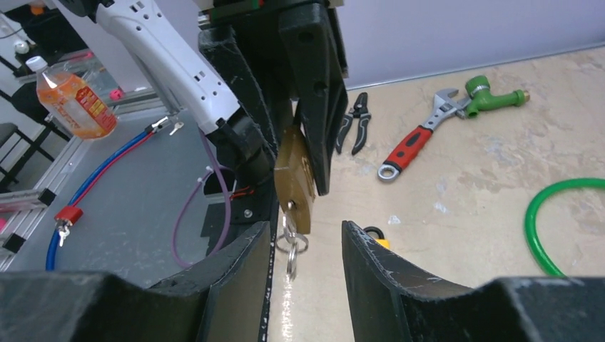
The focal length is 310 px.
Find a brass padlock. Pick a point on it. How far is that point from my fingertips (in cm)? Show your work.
Where the fingertips would meet: at (304, 230), depth ≈ 14.8 cm
Brass padlock: at (292, 172), depth ≈ 17.1 cm
Forward = object depth - fingertip depth = 17.1 - 14.8 = 2.3 cm
Right of the fingertips ≈ -0.7 cm
Down from the fingertips ≈ -2.8 cm
Distance = sqrt(forward^2 + right^2 + down^2) = sqrt(2.3^2 + (-0.7)^2 + (-2.8)^2) = 3.7 cm
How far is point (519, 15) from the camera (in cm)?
62.0
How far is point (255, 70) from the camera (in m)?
0.18
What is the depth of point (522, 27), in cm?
63.7
